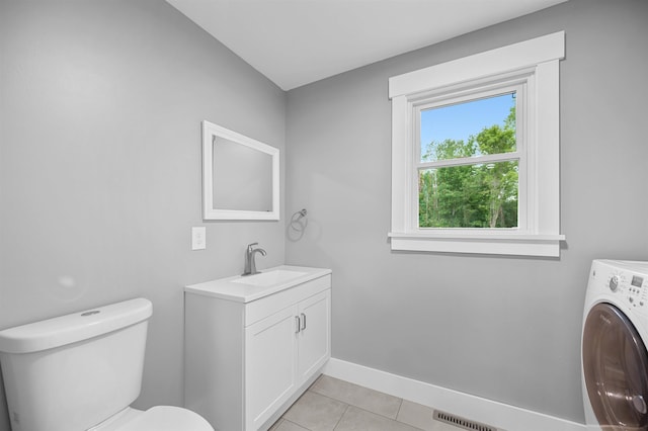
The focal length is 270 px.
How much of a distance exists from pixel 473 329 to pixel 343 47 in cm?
206

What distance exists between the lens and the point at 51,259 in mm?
1031

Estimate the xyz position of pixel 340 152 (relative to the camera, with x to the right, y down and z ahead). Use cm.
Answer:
(13, -51, 215)

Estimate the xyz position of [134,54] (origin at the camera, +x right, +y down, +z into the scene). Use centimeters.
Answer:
(-94, -80, 131)

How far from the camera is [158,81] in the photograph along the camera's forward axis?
4.66 feet

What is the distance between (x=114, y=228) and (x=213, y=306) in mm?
600

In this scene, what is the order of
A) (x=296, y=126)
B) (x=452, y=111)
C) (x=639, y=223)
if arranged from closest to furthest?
(x=639, y=223) → (x=452, y=111) → (x=296, y=126)

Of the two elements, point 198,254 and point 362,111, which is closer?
point 198,254

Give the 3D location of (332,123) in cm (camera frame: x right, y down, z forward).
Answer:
(7, -75, 218)

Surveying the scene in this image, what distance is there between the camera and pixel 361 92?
6.76ft

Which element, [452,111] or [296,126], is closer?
[452,111]

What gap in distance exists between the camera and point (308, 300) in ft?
6.08

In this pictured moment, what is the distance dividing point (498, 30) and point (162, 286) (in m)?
2.45

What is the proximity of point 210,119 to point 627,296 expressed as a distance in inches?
85.3

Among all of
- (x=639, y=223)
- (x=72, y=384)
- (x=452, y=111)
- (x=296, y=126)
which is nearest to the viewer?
(x=72, y=384)

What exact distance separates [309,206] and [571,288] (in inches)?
68.9

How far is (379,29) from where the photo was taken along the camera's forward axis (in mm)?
1677

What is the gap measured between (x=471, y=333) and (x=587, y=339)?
0.57m

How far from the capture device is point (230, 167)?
1825mm

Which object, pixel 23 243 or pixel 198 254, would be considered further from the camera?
pixel 198 254

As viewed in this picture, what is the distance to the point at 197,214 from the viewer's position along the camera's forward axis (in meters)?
1.61

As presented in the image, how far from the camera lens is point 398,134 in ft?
6.25

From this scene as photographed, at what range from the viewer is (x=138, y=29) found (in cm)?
133
